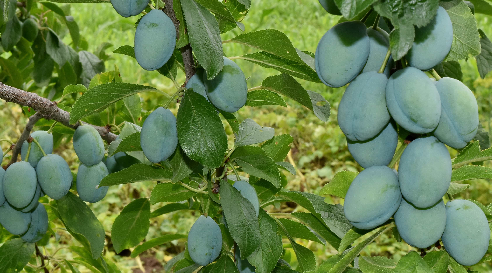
closer to camera (the green leaf near (103, 98) vs the cluster of plums near (415, 116)):
The cluster of plums.
3D dist point (384, 100) to the blue-green plum near (424, 172):
5 centimeters.
the blue-green plum near (424, 172) observed depth:
42 centimeters.
viewer distance to point (420, 219):
44 centimeters.
